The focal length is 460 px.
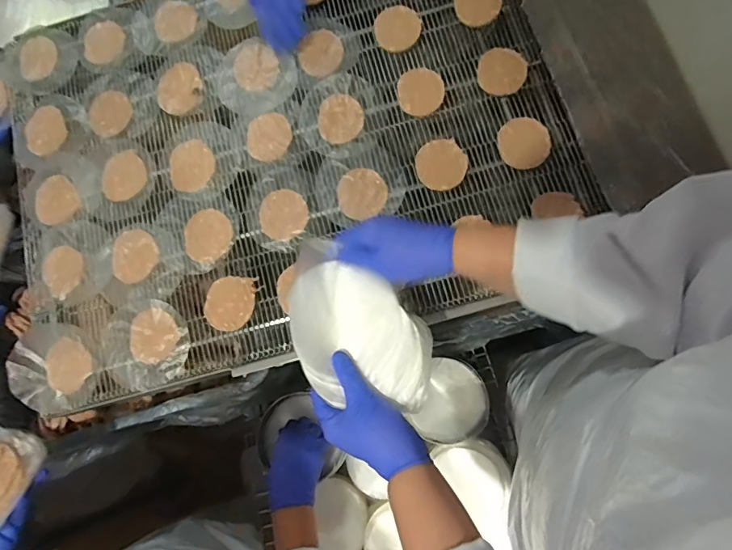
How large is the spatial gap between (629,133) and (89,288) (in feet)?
2.254

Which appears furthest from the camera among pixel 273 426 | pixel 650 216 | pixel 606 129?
pixel 273 426

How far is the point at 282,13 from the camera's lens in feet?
2.053

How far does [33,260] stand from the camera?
0.674 meters

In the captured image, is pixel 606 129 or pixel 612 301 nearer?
pixel 612 301

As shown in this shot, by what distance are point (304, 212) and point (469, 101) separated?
0.910 feet

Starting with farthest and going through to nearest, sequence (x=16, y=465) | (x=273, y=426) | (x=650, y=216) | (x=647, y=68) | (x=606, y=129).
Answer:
(x=273, y=426)
(x=16, y=465)
(x=606, y=129)
(x=647, y=68)
(x=650, y=216)

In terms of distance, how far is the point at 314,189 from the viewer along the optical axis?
2.083ft

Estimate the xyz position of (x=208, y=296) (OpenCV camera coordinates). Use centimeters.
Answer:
(-21.2, 2.9, 61.8)

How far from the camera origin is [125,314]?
617 millimetres

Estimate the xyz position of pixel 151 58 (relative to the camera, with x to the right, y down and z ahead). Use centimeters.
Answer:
(-32.5, -32.8, 69.7)

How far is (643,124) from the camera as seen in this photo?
449 millimetres

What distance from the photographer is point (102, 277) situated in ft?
2.072

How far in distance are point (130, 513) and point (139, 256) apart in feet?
3.184

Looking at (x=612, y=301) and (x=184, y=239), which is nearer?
(x=612, y=301)

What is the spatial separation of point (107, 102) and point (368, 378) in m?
0.581

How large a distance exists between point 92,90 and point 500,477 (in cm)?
87.8

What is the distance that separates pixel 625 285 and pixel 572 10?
1.090ft

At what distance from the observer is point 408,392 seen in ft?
1.531

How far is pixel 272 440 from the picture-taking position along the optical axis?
2.443 ft

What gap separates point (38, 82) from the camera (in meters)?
0.711

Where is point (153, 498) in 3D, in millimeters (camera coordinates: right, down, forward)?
(-612, 642, 1320)
